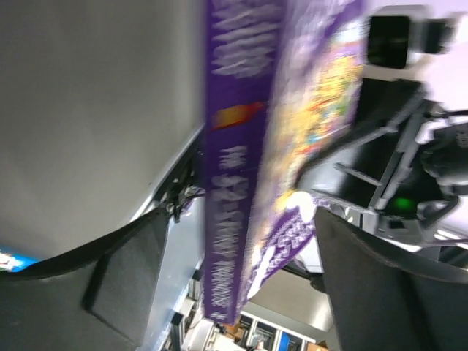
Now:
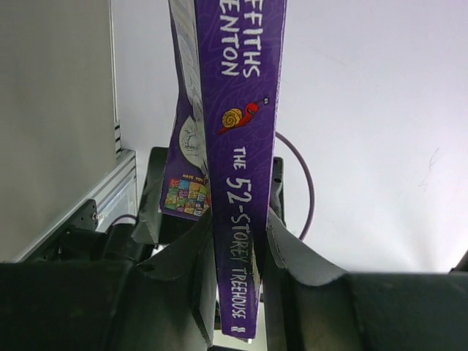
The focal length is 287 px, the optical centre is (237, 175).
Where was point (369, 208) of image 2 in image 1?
out of view
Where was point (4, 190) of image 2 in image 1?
[155, 103]
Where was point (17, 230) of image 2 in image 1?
[161, 150]
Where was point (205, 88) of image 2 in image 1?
moved
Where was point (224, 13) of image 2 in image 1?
moved
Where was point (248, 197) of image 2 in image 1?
moved
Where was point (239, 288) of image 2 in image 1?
moved
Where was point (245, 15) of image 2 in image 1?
moved
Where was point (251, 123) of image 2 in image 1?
moved
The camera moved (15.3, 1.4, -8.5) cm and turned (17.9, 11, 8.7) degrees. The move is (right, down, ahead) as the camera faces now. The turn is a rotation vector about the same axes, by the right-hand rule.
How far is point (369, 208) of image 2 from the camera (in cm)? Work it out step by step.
In image 1: out of view, so can't triangulate
Depth ≈ 75.9 cm
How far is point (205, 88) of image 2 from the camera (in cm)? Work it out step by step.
In image 1: it moved, so can't triangulate
Depth ≈ 8.2 cm
